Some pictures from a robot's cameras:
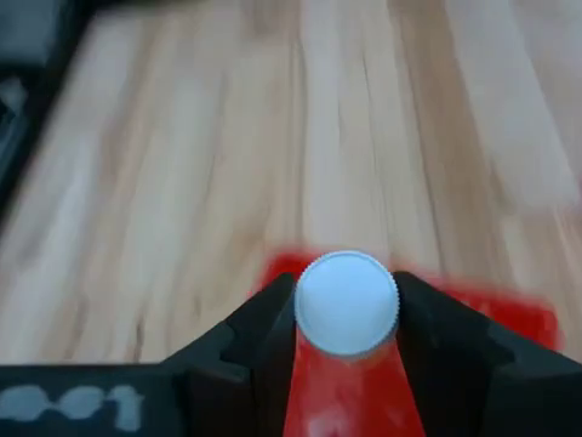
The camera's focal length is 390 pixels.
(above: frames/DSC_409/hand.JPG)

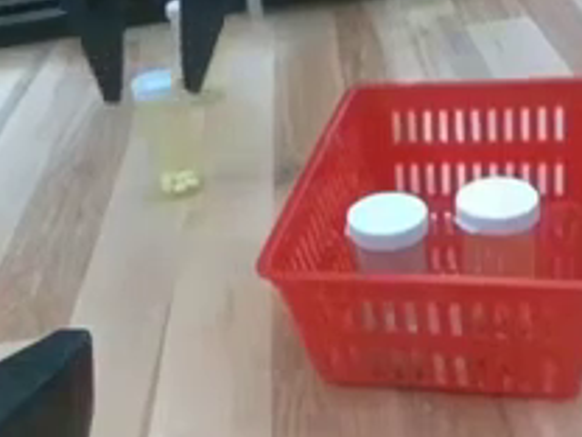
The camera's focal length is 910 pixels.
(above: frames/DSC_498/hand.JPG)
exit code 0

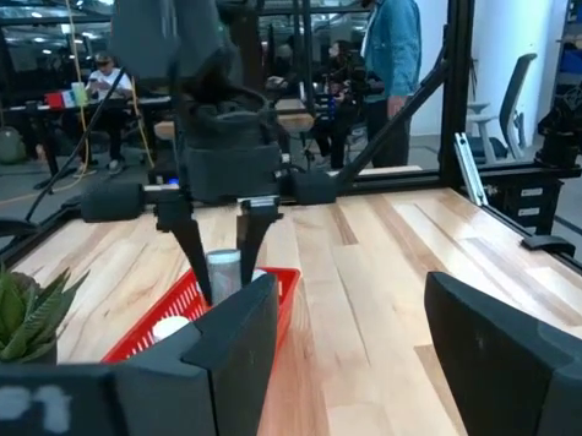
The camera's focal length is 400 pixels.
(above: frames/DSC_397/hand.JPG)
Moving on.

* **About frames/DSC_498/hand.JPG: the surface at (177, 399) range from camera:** 33.2 cm
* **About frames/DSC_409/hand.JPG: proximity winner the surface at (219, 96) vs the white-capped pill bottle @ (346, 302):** The white-capped pill bottle @ (346, 302)
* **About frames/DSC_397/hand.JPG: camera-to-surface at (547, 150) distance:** 81.6 cm
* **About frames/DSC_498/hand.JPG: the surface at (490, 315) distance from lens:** 28.2 cm
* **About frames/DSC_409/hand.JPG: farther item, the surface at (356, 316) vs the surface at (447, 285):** The surface at (447, 285)
